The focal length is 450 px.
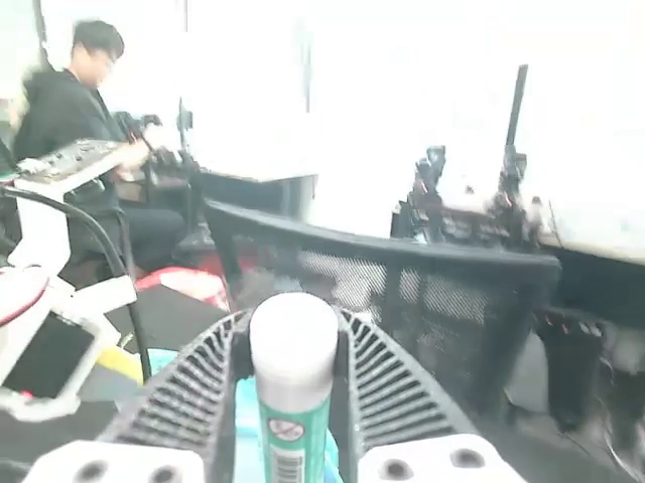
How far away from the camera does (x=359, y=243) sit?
53.2 cm

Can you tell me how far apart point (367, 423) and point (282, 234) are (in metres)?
0.493

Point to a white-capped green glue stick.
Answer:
(290, 404)

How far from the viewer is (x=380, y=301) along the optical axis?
1.868 ft

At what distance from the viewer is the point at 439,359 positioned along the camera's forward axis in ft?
1.869

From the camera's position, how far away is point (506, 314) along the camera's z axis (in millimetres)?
524

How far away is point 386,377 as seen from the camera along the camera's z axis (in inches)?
3.88

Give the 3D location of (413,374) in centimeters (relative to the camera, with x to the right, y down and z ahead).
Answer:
(1.8, 2.9, 9.8)

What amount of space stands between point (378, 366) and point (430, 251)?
1.399 feet

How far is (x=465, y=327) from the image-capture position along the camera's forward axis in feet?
1.788

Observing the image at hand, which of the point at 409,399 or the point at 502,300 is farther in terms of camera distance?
the point at 502,300

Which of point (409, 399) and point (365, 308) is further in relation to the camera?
point (365, 308)

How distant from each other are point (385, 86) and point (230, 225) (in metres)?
1.409

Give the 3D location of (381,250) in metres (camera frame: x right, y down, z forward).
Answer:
(0.060, 0.010, 0.531)

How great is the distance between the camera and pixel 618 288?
113.6cm

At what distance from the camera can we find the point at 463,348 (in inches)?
21.85

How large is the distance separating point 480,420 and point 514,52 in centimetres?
139.6
